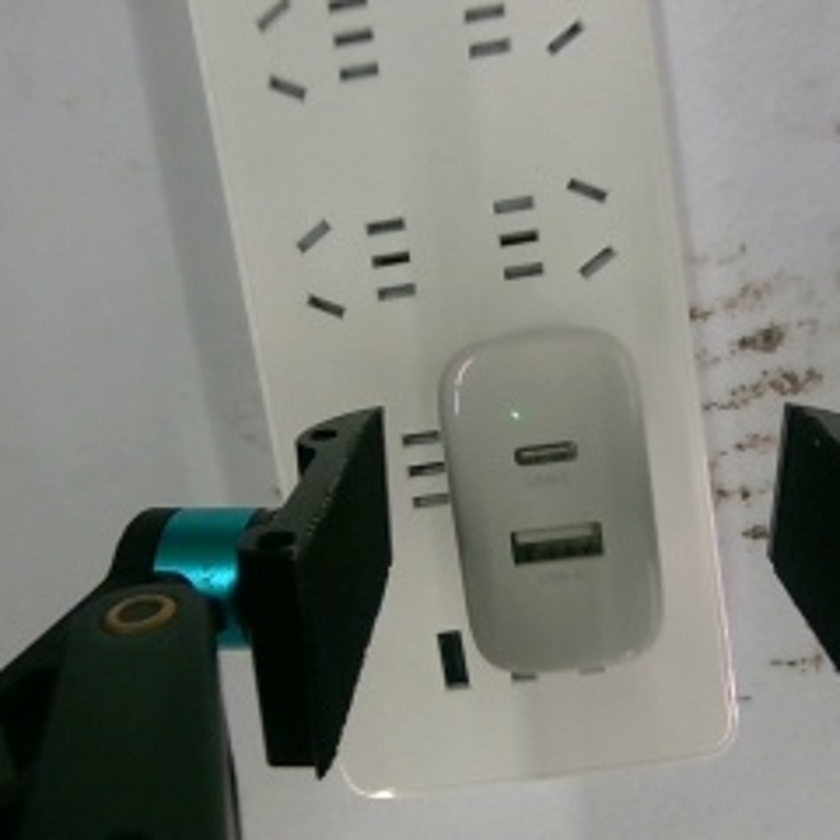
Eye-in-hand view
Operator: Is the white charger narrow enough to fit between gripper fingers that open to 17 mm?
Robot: no
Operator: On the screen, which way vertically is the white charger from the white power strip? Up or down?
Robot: down
